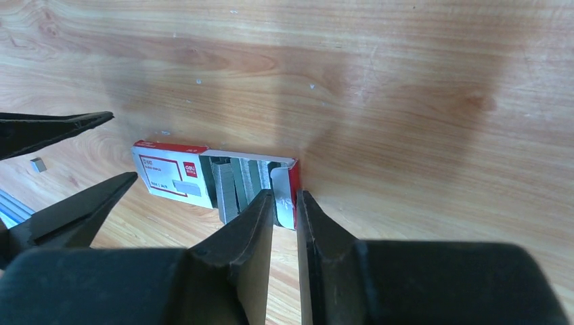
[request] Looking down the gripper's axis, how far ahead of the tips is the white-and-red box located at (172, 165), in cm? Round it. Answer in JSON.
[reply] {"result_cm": 3}
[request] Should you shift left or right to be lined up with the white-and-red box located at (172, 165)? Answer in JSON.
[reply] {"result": "left"}
